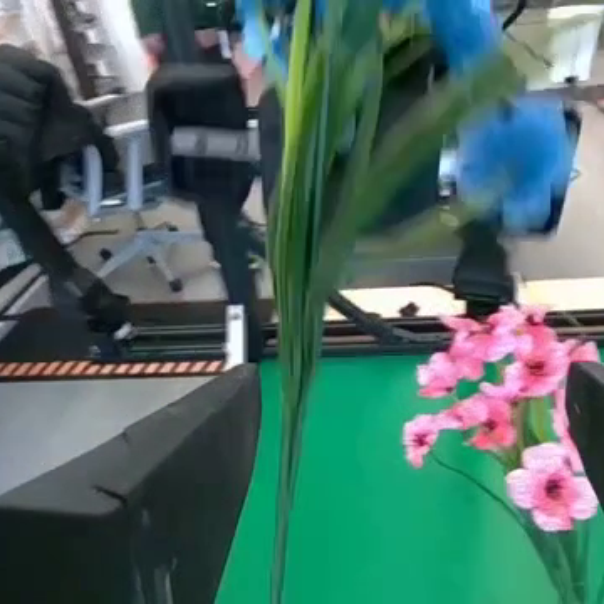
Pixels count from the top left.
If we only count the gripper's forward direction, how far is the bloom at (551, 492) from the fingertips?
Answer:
About 9.2 cm.
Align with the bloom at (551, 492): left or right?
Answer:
Right, I think.
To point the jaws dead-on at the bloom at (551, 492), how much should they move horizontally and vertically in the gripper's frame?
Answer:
It's 7.5 cm to the right and 10.3 cm down in the gripper's frame.
